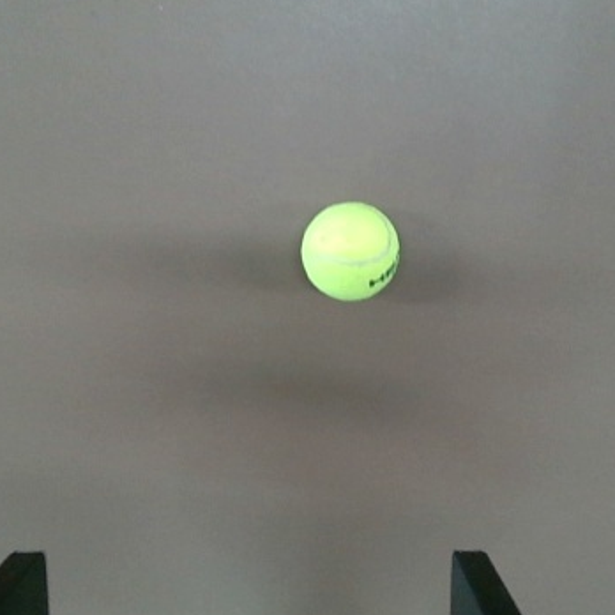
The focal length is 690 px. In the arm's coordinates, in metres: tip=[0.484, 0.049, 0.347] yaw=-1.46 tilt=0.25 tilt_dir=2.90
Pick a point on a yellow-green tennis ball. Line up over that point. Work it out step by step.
Yellow-green tennis ball: pixel (350, 244)
Where the gripper would land: (317, 257)
Offset right in the picture: about 0.022 m
Offset up in the picture: about 0.009 m
Picture right, in the arm's axes = (cos(yaw), sin(yaw)) = (cos(-1.46), sin(-1.46)) = (0.111, -0.994)
Picture up, in the arm's axes = (-sin(yaw), cos(yaw)) = (0.994, 0.111)
Move = offset right * picture right + offset up * picture up = 0.022 * (0.111, -0.994) + 0.009 * (0.994, 0.111) = (0.011, -0.021) m
Goal = tip + move = (0.484, 0.049) + (0.011, -0.021) = (0.495, 0.028) m
Distance to move = sqrt(0.011^2 + (-0.021)^2) = 0.024 m
Lined up before the move (within 0.02 m)? 0.024 >= 0.02, so no
